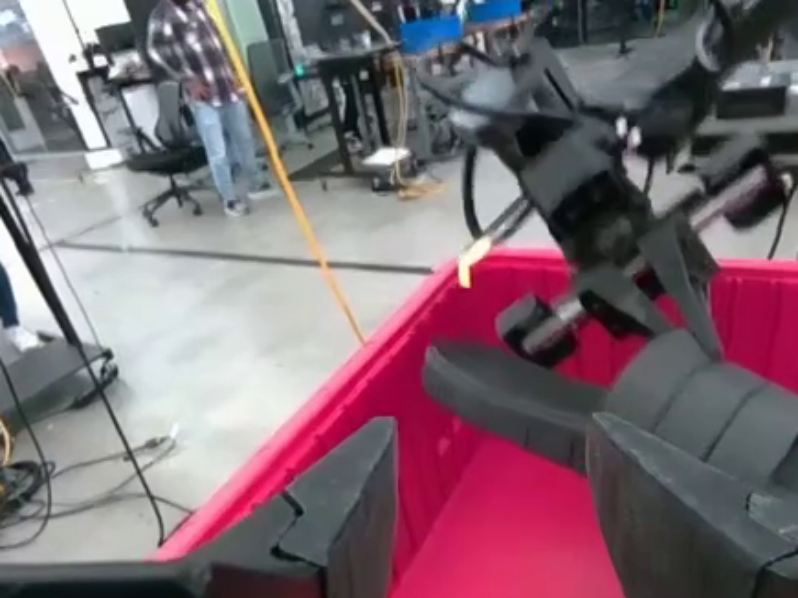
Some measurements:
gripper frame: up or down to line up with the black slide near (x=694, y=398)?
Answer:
Down
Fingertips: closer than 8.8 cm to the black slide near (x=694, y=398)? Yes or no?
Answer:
No
